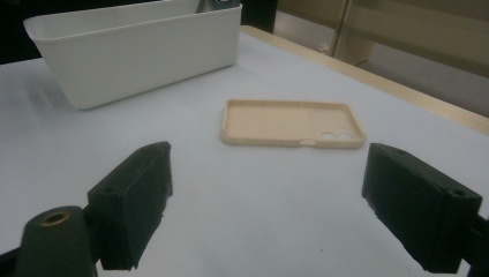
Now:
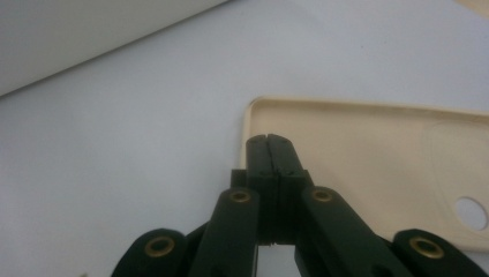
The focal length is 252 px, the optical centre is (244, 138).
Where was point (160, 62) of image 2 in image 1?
[181, 91]
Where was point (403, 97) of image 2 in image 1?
[302, 101]
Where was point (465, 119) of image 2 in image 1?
[328, 106]
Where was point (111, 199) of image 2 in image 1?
[161, 136]
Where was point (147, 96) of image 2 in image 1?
[175, 103]
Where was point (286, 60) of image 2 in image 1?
[245, 90]
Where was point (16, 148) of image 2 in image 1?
[112, 121]
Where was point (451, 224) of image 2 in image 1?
[320, 140]
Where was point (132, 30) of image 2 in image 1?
[169, 76]
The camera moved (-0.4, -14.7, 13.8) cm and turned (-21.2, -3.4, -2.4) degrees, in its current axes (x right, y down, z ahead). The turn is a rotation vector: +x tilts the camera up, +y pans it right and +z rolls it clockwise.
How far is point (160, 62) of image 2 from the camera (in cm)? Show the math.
Same point in image 1: (181, 91)
Lens distortion: small
Corrected for the turn = (181, 91) rotated by (21.2, 3.4, 2.4) degrees = (193, -19)
Shift in y = -19 − 62 = -81 px
Pixels from centre = -19 − 138 = -157 px
Depth = (focal length × move down − pixels from centre × move ahead) ÷ shift = (252 × (-14.7) − (-157) × 13.8) ÷ (-81) = (-3704.4 − (-2166.6)) ÷ (-81) = -1537.8 ÷ (-81) = 19.0 cm
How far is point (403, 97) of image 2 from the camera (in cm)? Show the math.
Same point in image 1: (302, 101)
Lens distortion: small
Corrected for the turn = (302, 101) rotated by (21.2, 3.4, 2.4) degrees = (331, -3)
Shift in y = -3 − 97 = -100 px
Pixels from centre = -3 − 138 = -141 px
Depth = (focal length × move down − pixels from centre × move ahead) ÷ shift = (252 × (-14.7) − (-141) × 13.8) ÷ (-100) = (-3704.4 − (-1945.8)) ÷ (-100) = -1758.6 ÷ (-100) = 17.6 cm
